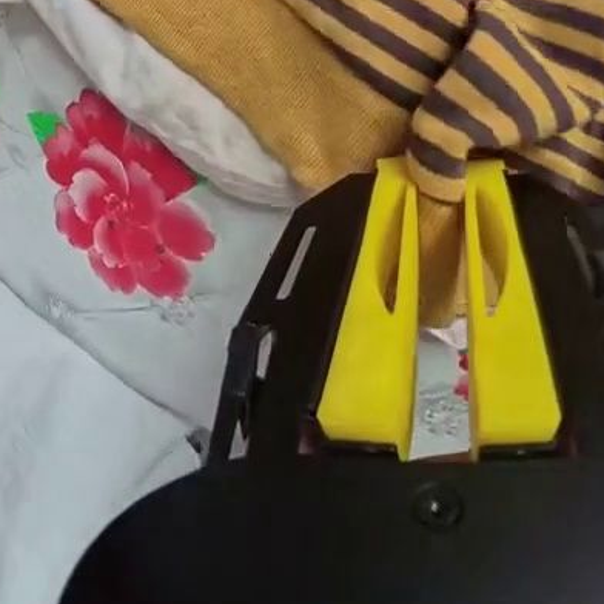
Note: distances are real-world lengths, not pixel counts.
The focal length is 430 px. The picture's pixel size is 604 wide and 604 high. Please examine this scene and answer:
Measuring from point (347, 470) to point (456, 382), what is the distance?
0.20 metres

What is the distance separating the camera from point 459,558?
4.7 cm

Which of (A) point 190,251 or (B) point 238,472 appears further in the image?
(A) point 190,251

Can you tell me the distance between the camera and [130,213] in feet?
0.80

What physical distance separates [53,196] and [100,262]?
0.05 m

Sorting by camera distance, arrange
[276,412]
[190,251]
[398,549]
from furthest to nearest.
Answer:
[190,251], [276,412], [398,549]

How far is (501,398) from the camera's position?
6.3cm

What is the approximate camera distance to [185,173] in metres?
0.22

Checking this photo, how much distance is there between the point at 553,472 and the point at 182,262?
22.8 cm

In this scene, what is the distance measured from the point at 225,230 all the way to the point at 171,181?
0.04 metres

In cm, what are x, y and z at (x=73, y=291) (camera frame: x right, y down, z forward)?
(-16.0, 0.2, 29.3)

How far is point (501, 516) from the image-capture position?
0.05 m

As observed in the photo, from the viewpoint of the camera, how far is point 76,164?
239mm

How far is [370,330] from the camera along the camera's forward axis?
0.254 feet

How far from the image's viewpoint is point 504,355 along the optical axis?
0.07 m

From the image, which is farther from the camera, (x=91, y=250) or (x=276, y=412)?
(x=91, y=250)

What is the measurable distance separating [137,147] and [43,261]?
13.1cm

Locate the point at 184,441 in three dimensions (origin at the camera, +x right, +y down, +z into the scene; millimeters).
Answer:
(-94, 110, 341)

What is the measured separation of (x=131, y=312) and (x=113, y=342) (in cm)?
3.9

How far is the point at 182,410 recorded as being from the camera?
32.2 cm

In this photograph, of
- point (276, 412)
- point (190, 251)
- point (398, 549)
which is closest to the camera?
point (398, 549)

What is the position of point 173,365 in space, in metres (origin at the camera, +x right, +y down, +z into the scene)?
(-0.087, 0.045, 0.297)
